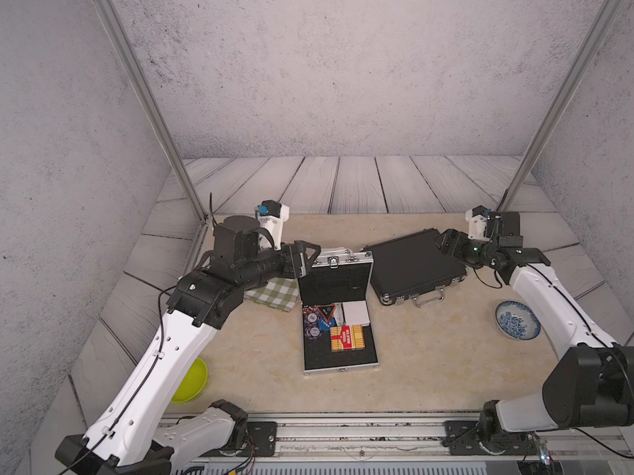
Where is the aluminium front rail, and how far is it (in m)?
(351, 440), 0.757 m
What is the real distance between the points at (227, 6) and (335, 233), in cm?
74.1
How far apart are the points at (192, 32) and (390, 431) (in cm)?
110.5
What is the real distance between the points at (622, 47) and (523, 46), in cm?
20.7
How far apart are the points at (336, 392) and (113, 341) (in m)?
0.572
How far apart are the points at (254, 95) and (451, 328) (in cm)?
90.0
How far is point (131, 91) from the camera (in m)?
0.861
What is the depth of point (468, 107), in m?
0.948
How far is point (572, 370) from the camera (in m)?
0.425
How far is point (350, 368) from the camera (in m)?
0.844
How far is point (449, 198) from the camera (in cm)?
122.5
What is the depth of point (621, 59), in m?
0.737
